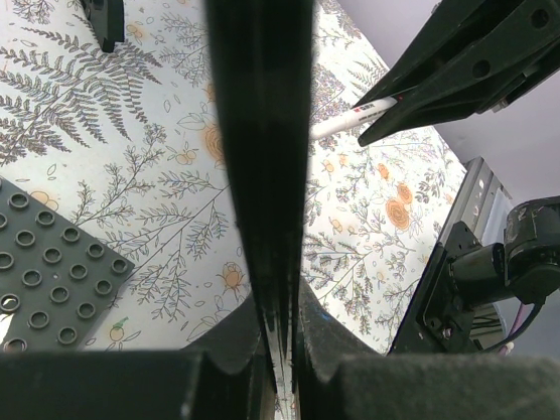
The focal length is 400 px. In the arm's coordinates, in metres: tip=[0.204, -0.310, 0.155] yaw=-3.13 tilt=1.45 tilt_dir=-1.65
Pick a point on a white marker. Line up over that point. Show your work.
White marker: pixel (360, 115)
Where the gripper would land: (158, 355)
Offset right in the image ≈ 0.043 m
Offset up in the image ≈ 0.112 m
Image right, in the arm's axes = (cos(yaw), sin(yaw)) = (cos(-3.13), sin(-3.13)) = (-1.000, -0.012)
Image up, in the arm's axes = (-sin(yaw), cos(yaw)) = (0.012, -1.000)
Move = offset right × image right + offset up × image up = 0.043 × (-1.000, -0.012) + 0.112 × (0.012, -1.000) = (-0.042, -0.113) m
New position = tip + move = (0.204, -0.310) + (-0.042, -0.113) = (0.162, -0.423) m
Distance to move = √((-0.042)² + (-0.113)²) = 0.121 m
Lined up before moving (within 0.02 m)? 0.121 ≥ 0.02, so no
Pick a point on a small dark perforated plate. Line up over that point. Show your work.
Small dark perforated plate: pixel (44, 274)
Where the gripper would land: (158, 355)
Offset right in the image ≈ -0.074 m
Offset up in the image ≈ 0.030 m
Image right, in the arm's axes = (cos(yaw), sin(yaw)) = (cos(-3.13), sin(-3.13)) = (-1.000, -0.012)
Image up, in the arm's axes = (-sin(yaw), cos(yaw)) = (0.012, -1.000)
Move = offset right × image right + offset up × image up = -0.074 × (-1.000, -0.012) + 0.030 × (0.012, -1.000) = (0.074, -0.029) m
New position = tip + move = (0.204, -0.310) + (0.074, -0.029) = (0.278, -0.339) m
Distance to move = √(0.074² + (-0.029)²) = 0.079 m
Lined up before moving (within 0.02 m)? 0.079 ≥ 0.02, so no
